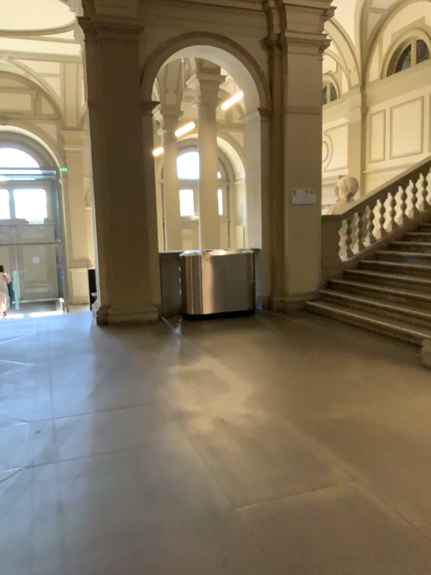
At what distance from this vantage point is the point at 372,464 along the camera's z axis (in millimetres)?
2824

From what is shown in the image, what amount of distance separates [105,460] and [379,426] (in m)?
1.85

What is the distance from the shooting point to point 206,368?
473cm

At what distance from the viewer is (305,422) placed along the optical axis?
3.44 m

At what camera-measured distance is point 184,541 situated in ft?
7.20

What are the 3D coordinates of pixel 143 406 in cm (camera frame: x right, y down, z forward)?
(-57, 95, 381)

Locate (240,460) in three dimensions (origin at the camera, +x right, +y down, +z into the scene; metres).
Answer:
(0.14, 1.05, 2.91)

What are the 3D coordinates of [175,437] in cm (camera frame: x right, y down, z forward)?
(-28, 102, 323)

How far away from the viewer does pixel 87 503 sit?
2512mm

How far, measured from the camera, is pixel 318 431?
3289 mm

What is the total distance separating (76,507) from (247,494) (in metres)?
0.88

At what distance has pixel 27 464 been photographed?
116 inches

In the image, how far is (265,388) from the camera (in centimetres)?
415

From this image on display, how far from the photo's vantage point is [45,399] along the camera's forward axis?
4.02 metres

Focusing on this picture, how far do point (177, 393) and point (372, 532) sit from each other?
7.04 ft
